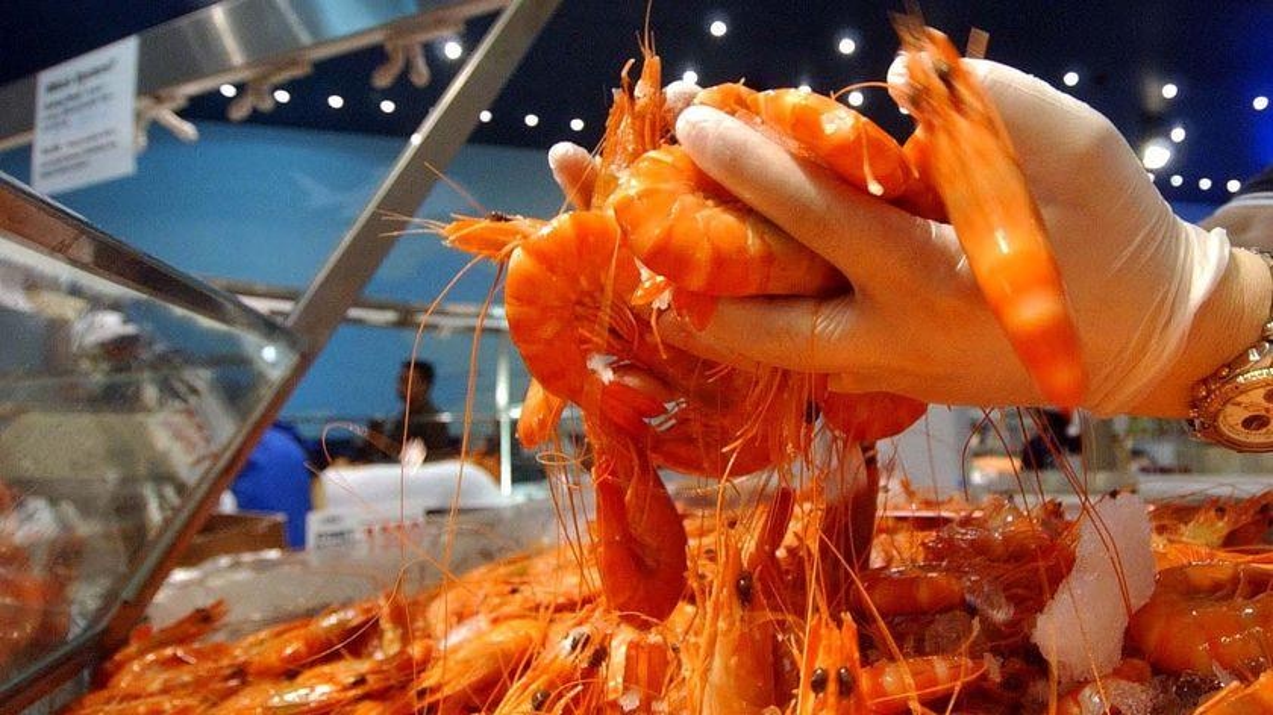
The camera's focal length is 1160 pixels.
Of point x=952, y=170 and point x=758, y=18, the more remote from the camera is point x=758, y=18.
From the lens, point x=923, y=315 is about 29 inches away.
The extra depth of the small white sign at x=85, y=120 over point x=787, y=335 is 36 inches.
